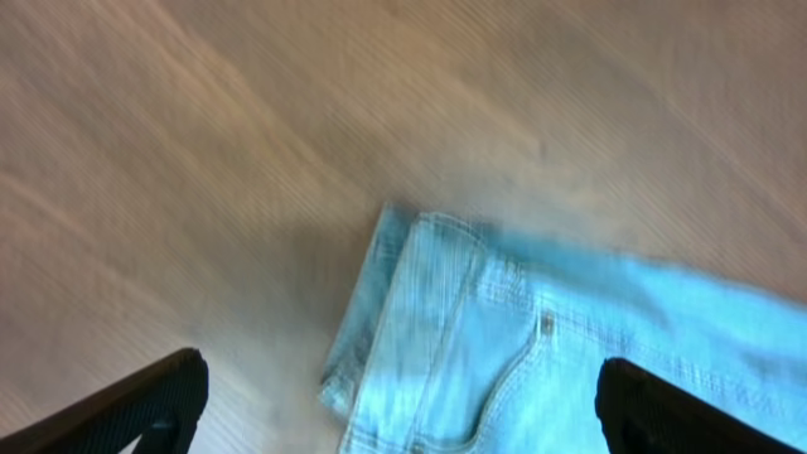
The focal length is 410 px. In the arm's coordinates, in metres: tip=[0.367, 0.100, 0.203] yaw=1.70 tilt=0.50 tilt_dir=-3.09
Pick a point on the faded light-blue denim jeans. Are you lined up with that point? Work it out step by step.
Faded light-blue denim jeans: at (494, 310)
Spot straight below the gripper: (391, 284)
Gap right in the image ≈ 0.077 m
Gap up in the image ≈ -0.019 m
Image right, in the arm's axes = (cos(yaw), sin(yaw)) = (cos(1.70), sin(1.70)) = (-0.129, 0.992)
Image up, in the arm's axes = (-sin(yaw), cos(yaw)) = (-0.992, -0.129)
Move = gap right × image right + gap up × image up = 0.077 × (-0.129, 0.992) + (-0.019) × (-0.992, -0.129) = (0.009, 0.079) m
Goal = tip + move = (0.367, 0.100) + (0.009, 0.079) = (0.376, 0.179) m
Length of the move = √(0.009² + 0.079²) = 0.080 m
Lined up (within 0.02 m)? 0.080 ≥ 0.02, so no
